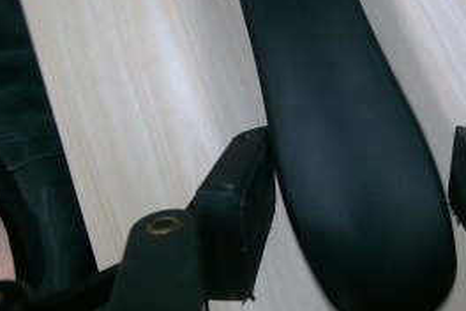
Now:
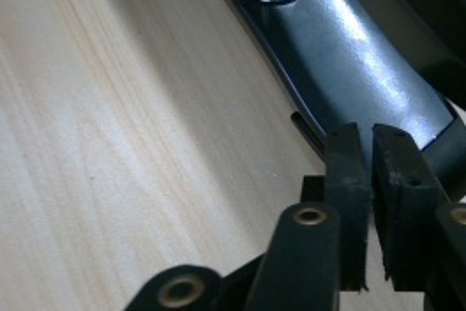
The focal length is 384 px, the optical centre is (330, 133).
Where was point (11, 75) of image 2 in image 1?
[155, 109]
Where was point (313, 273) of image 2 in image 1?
on the gripper
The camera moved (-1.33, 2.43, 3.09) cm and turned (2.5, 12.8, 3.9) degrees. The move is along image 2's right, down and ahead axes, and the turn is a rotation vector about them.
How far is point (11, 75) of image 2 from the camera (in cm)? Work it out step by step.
In image 1: (155, 109)
Lens distortion: small
With the camera's turn undone = (155, 109) rotated by (-2.5, -12.8, -3.9) degrees = (37, 140)
Shift in y = 140 − 75 = 65 px
Pixels from centre = 140 − 133 = 7 px
Depth = (focal length × move down − pixels from centre × move ahead) ÷ shift = (384 × 2.43 − 7 × 3.09) ÷ 65 = (933.12 − 21.63) ÷ 65 = 911.49 ÷ 65 = 14.0 cm
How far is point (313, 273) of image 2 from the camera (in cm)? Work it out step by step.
In image 1: it moves with the camera, so can't triangulate
Depth ≈ 5.4 cm
